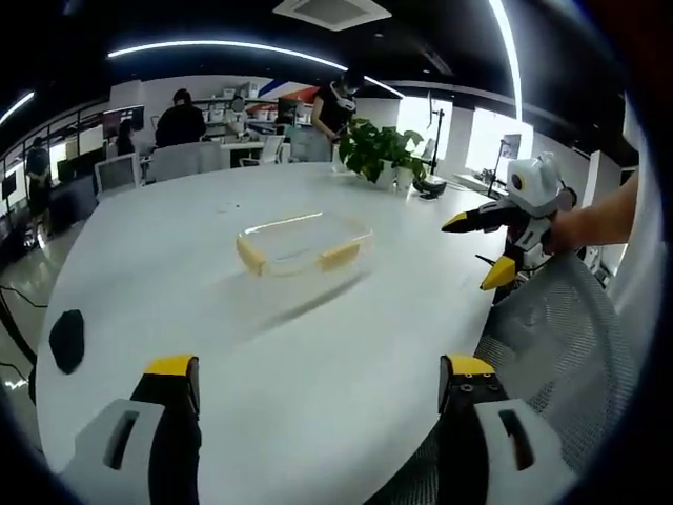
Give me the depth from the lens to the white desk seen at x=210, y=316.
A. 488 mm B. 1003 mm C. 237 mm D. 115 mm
C
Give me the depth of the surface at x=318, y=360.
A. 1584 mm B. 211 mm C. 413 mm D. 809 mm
B
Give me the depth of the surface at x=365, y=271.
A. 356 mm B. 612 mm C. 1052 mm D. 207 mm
A
